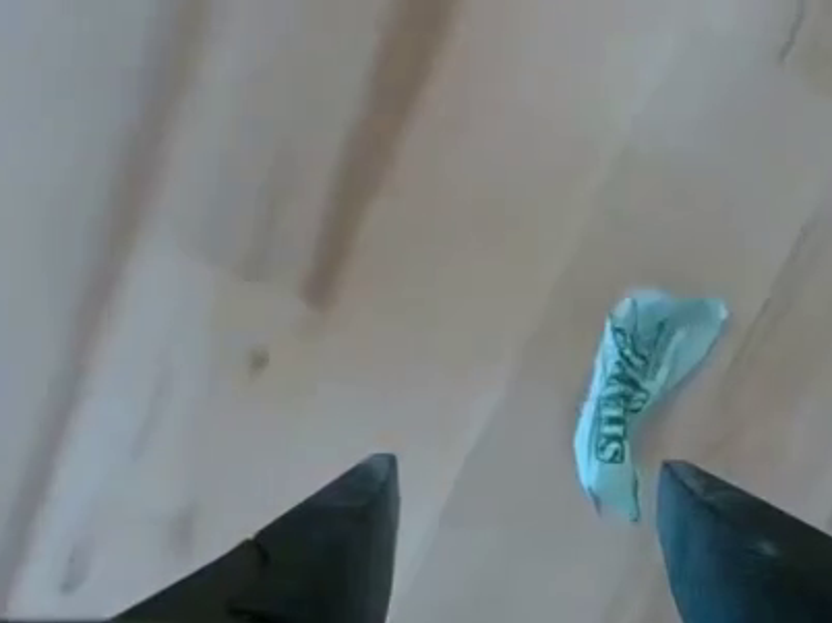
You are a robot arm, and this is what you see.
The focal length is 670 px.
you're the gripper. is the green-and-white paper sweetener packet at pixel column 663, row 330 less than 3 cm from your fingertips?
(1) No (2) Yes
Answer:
1
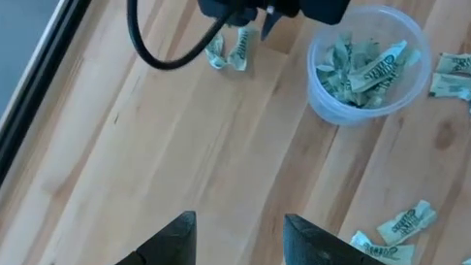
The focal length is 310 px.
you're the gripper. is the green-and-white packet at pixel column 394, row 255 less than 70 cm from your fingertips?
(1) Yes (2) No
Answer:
1
